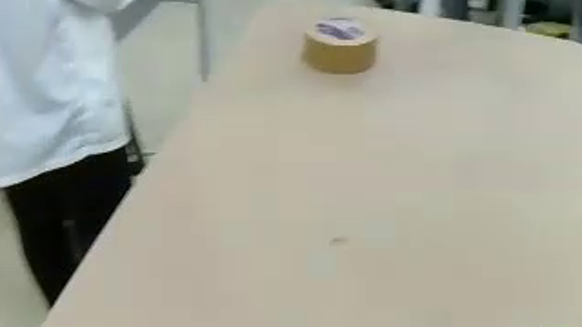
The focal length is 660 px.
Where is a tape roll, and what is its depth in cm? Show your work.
Position in the image: (342, 48)
Opposite edges: (304, 41), (375, 49)
Size in the image = √((375 - 304)² + (49 - 41)²) = 71 px
Real size ≈ 10.2 cm
Depth = focal length × real size / size in the image = 660 × 10.2 / 71 = 94.8 cm
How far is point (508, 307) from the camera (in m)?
0.606
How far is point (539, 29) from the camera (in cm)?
274.4
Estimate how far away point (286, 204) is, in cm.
71.0
